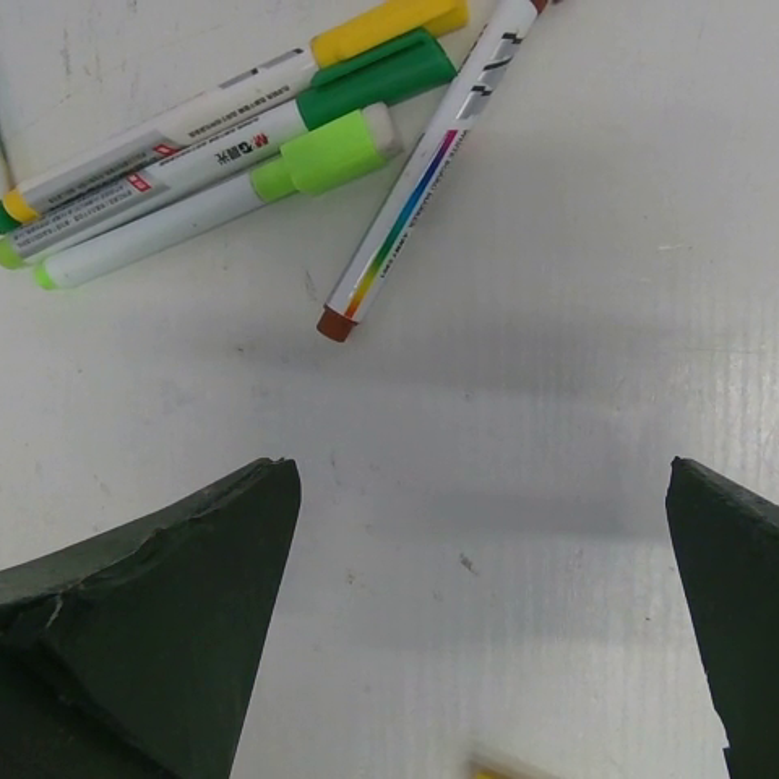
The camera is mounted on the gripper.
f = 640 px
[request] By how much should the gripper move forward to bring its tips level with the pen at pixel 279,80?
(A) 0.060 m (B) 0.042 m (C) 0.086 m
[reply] (C)
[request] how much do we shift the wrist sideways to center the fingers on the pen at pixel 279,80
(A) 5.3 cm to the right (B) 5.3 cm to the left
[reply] (B)
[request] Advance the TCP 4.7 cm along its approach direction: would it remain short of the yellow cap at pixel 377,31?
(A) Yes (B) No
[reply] (A)
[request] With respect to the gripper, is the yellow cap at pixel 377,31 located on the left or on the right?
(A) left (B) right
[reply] (A)
